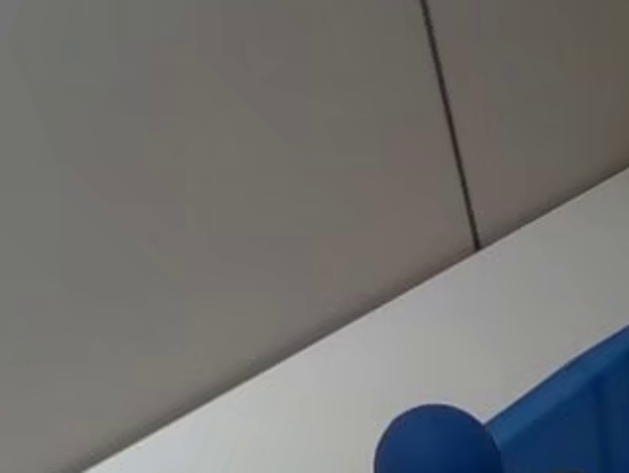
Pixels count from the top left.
From where the picture was taken, point <403, 150> is about 52.5 cm away.
Looking through the camera, point <156, 50> is about 43.8 cm away.
Comparing point <553, 288> and point <616, 403>, the smaller distance from the camera belongs to point <616, 403>.
Between point <8, 365> and point <282, 310>, the lens is nearest to point <8, 365>.
From the viewpoint of this photo, point <198, 397> is 49.9 cm away.
Between point <282, 310> and point <403, 150>, the distance is 13.3 cm.
